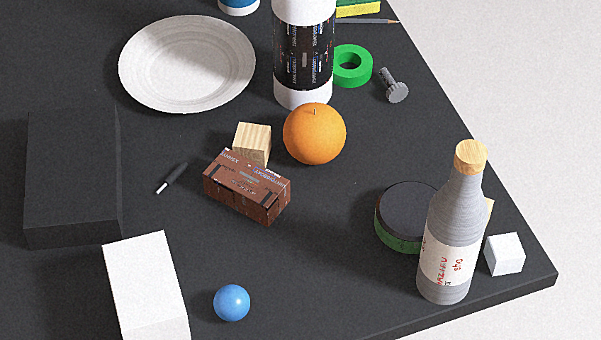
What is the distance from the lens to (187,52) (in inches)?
52.04

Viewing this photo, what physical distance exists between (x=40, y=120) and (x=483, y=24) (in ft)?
5.737

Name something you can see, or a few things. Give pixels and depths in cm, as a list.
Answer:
- bottle [454, 229]: 97.9 cm

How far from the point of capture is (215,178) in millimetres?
1146

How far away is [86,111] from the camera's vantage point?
1201 mm

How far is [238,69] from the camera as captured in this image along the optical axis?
129.3 centimetres

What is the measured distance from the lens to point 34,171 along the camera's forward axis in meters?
1.145

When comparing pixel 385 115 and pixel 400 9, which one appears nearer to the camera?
pixel 385 115

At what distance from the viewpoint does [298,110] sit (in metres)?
1.179

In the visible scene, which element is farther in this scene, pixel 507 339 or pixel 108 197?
pixel 507 339

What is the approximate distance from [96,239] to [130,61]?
27.5cm

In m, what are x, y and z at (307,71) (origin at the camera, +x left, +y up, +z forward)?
(-0.008, 0.120, 1.204)

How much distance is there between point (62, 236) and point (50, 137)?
0.430ft

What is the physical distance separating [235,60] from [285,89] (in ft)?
0.340

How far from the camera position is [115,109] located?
120.4 centimetres

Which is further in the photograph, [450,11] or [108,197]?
[450,11]

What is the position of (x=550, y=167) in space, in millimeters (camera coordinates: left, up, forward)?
(-604, 6, 2398)

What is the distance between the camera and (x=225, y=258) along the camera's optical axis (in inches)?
44.34
